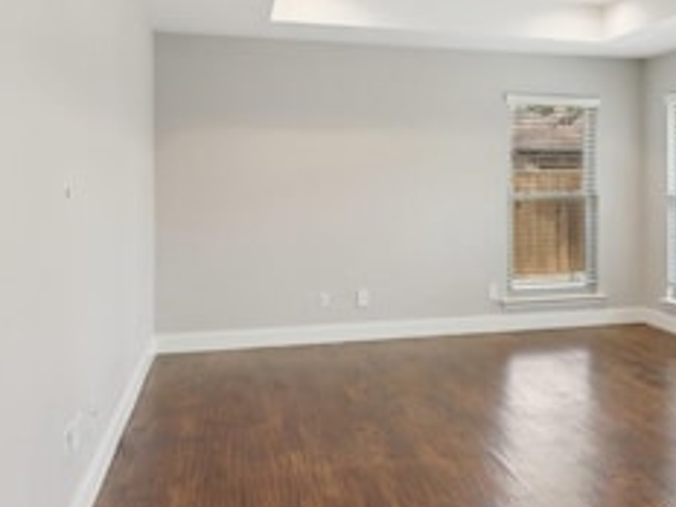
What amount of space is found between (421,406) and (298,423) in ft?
2.41

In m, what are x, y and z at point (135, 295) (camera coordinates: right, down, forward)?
(-1.24, 0.25, 5.81)

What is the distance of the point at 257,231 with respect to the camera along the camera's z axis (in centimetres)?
714

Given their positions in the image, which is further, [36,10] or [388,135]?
[388,135]

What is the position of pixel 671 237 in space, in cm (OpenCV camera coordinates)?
(303, -13, 697)

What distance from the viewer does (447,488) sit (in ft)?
12.3

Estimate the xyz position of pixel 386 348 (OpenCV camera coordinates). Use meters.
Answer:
(0.45, 0.77, 6.90)

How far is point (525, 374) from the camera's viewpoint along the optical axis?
5.74 m

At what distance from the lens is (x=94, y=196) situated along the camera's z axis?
13.2 feet

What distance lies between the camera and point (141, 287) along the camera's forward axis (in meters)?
6.18

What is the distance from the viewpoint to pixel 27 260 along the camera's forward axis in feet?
9.12

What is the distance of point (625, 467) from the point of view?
3.78 meters

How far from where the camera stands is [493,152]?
7.27 m

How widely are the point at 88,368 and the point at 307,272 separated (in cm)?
340

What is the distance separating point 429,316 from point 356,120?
1.84 metres

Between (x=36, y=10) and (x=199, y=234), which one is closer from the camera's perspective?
(x=36, y=10)

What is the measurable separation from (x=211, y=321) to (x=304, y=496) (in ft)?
11.5

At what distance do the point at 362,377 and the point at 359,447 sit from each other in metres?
1.53

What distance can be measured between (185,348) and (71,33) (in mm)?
4017

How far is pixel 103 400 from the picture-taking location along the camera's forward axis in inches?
172
